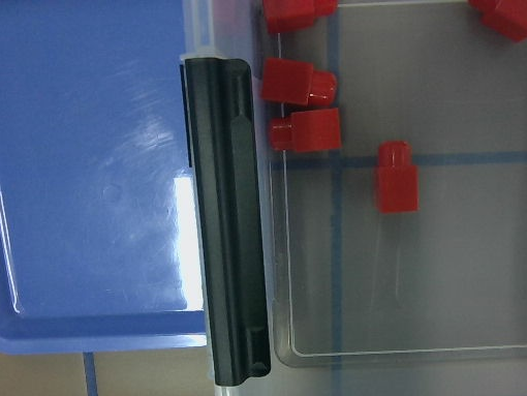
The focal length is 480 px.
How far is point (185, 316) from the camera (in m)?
0.452
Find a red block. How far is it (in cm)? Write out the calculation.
Position in the image: (396, 171)
Edges: (397, 141), (397, 212)
Span in pixels = 212 − 141 = 71 px
Physical span ≈ 5.9 cm
Distance from the camera = focal length × physical span ÷ span in pixels = 480 × 5.9 ÷ 71 = 39.9 cm
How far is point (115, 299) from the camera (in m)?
0.457
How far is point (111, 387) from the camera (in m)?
0.480
